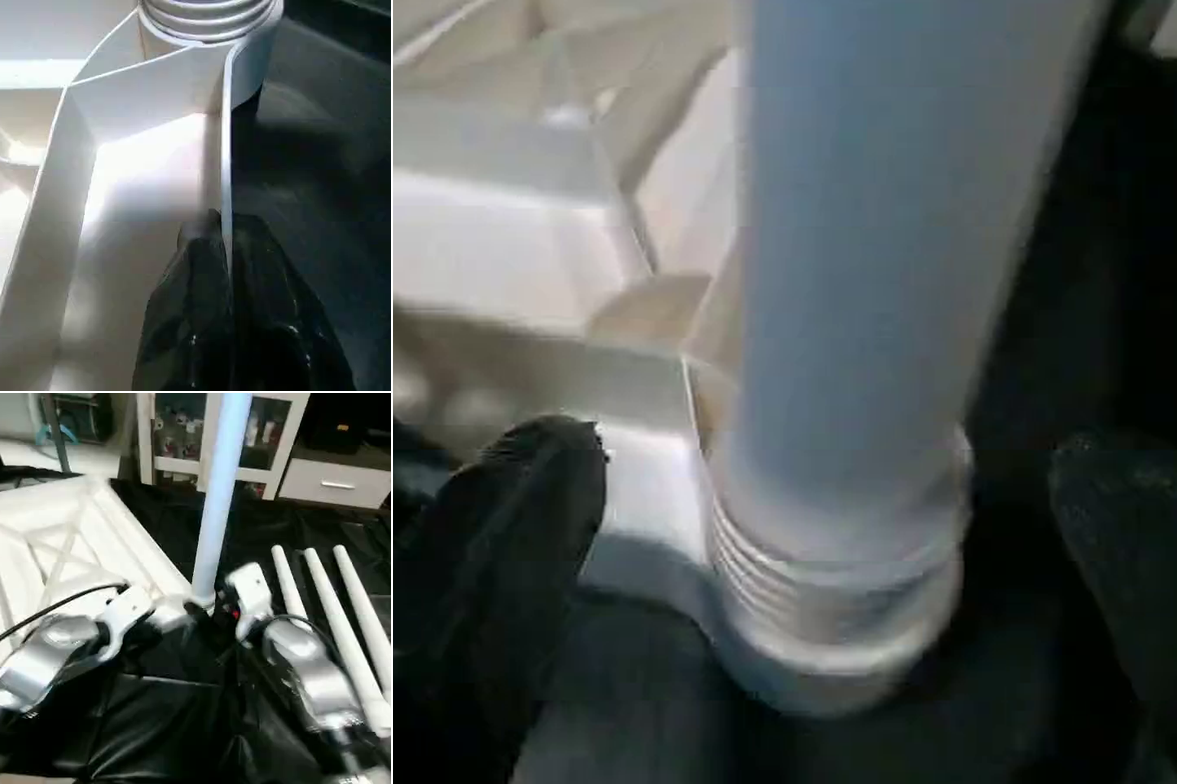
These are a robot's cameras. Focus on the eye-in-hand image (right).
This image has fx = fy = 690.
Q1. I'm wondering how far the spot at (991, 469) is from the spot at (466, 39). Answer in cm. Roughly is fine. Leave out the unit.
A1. 30

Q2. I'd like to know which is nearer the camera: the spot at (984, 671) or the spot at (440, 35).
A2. spot at (984, 671)

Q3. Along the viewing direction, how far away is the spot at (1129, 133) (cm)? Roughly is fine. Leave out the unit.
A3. 34

